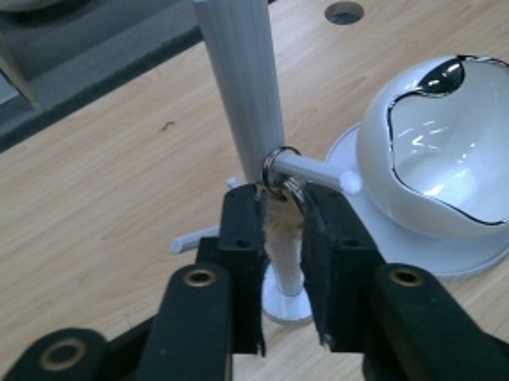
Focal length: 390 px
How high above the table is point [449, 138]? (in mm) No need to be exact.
35 mm
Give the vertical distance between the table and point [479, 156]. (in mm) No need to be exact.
29 mm
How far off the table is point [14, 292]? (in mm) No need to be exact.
0 mm
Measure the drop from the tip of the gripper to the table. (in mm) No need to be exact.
213 mm
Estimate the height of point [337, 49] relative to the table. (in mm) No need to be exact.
0 mm
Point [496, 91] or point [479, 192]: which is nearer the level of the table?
Point [479, 192]
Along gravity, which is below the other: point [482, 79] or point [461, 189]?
Point [461, 189]
